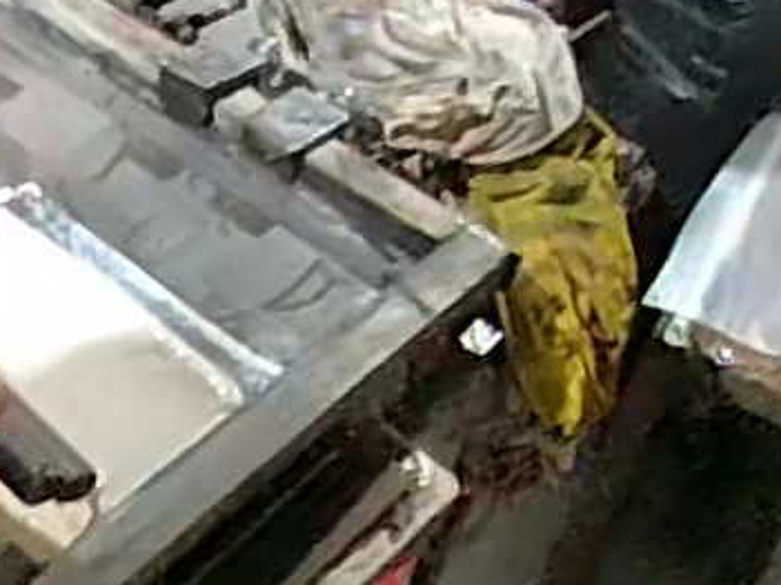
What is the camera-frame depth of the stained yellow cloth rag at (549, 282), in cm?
110.0
